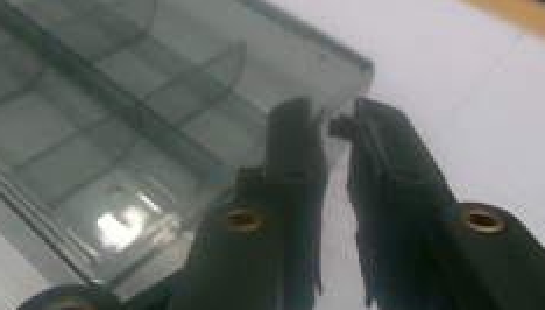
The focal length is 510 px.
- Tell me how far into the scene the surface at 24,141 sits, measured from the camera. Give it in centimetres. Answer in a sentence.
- The surface at 24,141 lies at roughly 20.8 centimetres from the camera.
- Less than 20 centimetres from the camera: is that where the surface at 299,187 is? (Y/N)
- Y.
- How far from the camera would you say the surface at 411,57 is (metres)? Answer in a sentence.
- In camera coordinates, the surface at 411,57 has a depth of 0.296 metres.
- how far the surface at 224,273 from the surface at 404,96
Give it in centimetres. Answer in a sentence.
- The distance of the surface at 224,273 from the surface at 404,96 is about 22.2 centimetres.
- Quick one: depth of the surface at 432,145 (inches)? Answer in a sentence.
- The z-distance from the camera to the surface at 432,145 is 9.6 inches.
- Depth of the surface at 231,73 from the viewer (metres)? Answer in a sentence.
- In this image, the depth of the surface at 231,73 is roughly 0.243 metres.
